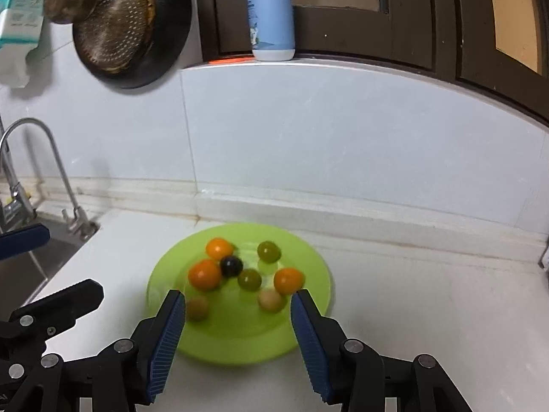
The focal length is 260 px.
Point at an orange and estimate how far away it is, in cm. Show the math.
Pixel: (204, 275)
Endpoints: (190, 283), (219, 268)
Size in pixels = sqrt((219 - 190)**2 + (283 - 268)**2) = 33 px
True size ~ 3.8 cm
Distance = focal length * true size / size in pixels = 260 * 3.8 / 33 = 29.9 cm
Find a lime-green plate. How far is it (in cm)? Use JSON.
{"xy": [237, 333], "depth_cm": 25.8}
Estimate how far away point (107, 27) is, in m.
0.252
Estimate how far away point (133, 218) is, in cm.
46.4
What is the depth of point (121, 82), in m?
0.327
